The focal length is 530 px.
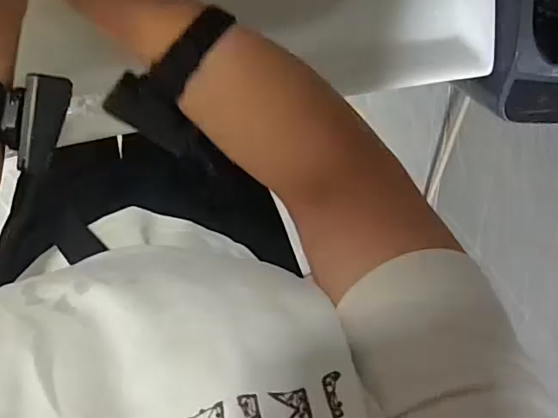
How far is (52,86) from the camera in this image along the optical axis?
337mm

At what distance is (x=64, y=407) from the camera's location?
0.215 meters

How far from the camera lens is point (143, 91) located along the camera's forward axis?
0.382 m

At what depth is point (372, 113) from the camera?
1606 mm

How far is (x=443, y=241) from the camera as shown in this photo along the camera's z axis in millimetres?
303

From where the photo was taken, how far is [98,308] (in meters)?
0.273

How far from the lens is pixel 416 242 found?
29.8cm
